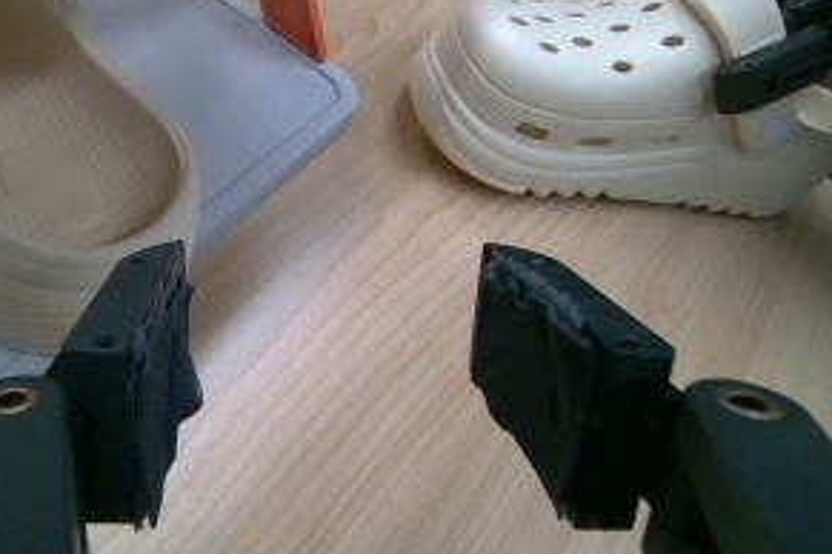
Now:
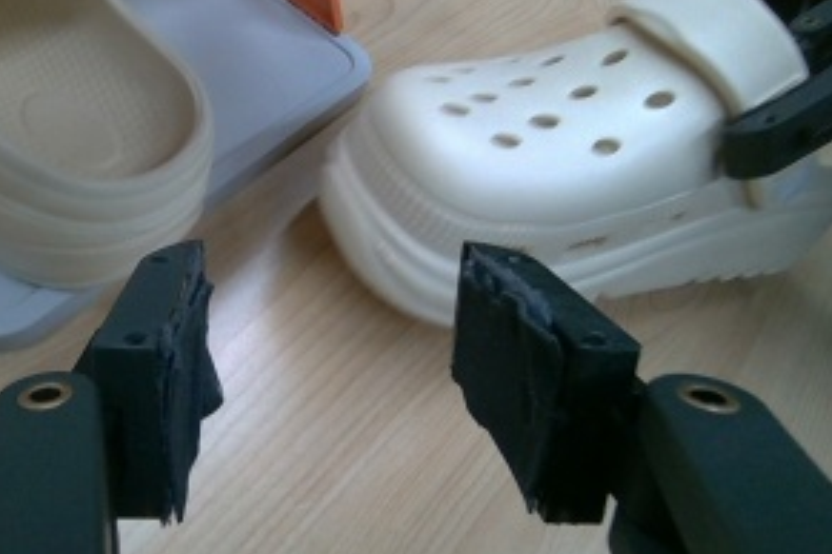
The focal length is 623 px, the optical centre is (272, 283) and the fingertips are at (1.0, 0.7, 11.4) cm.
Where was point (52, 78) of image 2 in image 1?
[29, 131]
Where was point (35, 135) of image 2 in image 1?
[13, 194]
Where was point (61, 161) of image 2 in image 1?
[40, 222]
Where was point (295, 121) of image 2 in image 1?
[284, 155]
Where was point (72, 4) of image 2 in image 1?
[46, 50]
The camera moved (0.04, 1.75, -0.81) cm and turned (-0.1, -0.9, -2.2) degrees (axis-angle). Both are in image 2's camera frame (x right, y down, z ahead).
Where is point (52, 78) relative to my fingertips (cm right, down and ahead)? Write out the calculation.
Same point in image 1: (29, 131)
Lens distortion: small
Without the rotation = (29, 131) rotated by (0.1, 0.9, 2.2) degrees = (46, 122)
Disparity in y = 122 - 78 = 44 px
Pixels from centre = 122 - 283 = -161 px
Depth = (focal length × move down - pixels from centre × move ahead) / disparity = (623 × 1.75 - (-161) × (-0.81)) / 44 = (1090.25 - 130.41) / 44 = 959.84 / 44 = 21.8 cm
Right of the camera = (x - centre x) × depth / focal length = (52 - 272) × 21.8 / 623 = -7.7 cm
Down from the camera = (y - centre y) × depth / focal length = (78 - 283) × 21.8 / 623 = -7.2 cm
Offset = (right, down, depth) - fingertips = (-7.7, -7.2, 21.8) - (1.0, 0.7, 11.4) = (-8.7, -7.9, 10.4) cm
Would the fingertips close on that exact spot? no
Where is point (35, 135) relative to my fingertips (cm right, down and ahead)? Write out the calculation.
Same point in image 1: (13, 194)
Lens distortion: small
Without the rotation = (13, 194) rotated by (0.1, 0.9, 2.2) degrees = (28, 184)
Disparity in y = 184 - 135 = 49 px
Pixels from centre = 184 - 283 = -99 px
Depth = (focal length × move down - pixels from centre × move ahead) / disparity = (623 × 1.75 - (-99) × (-0.81)) / 49 = (1090.25 - 80.19) / 49 = 1010.06 / 49 = 20.6 cm
Right of the camera = (x - centre x) × depth / focal length = (35 - 272) × 20.6 / 623 = -7.8 cm
Down from the camera = (y - centre y) × depth / focal length = (135 - 283) × 20.6 / 623 = -4.9 cm
Offset = (right, down, depth) - fingertips = (-7.8, -4.9, 20.6) - (1.0, 0.7, 11.4) = (-8.8, -5.6, 9.2) cm
Would the fingertips close on that exact spot? no
